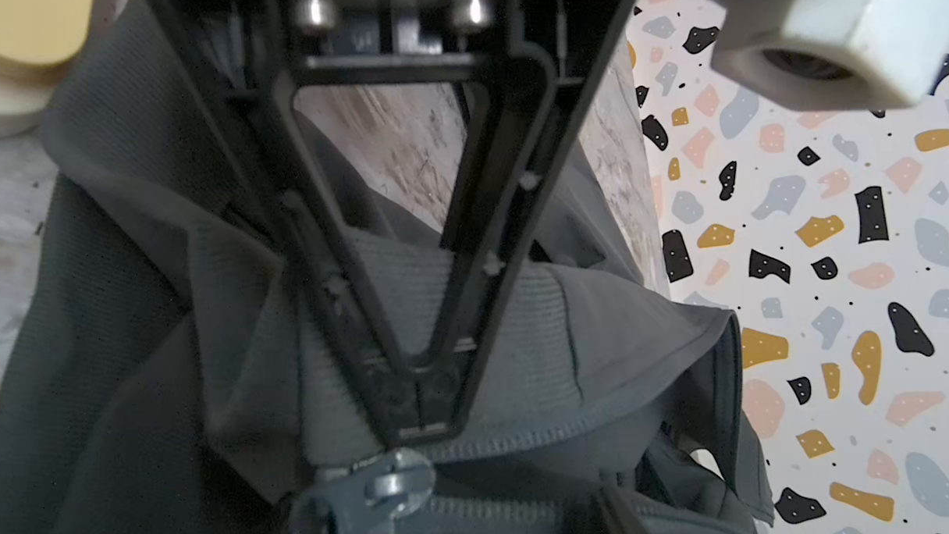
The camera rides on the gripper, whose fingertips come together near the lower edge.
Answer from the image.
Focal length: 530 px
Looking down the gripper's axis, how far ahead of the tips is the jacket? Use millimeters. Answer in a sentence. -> Along the tool axis, the jacket sits beyond the tool tip by 42 mm.
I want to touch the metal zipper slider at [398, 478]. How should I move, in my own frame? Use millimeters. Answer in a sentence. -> The gripper-frame move from the fingertips to the metal zipper slider is 8 mm left, 10 mm up and 1 mm back.
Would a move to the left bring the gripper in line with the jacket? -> yes
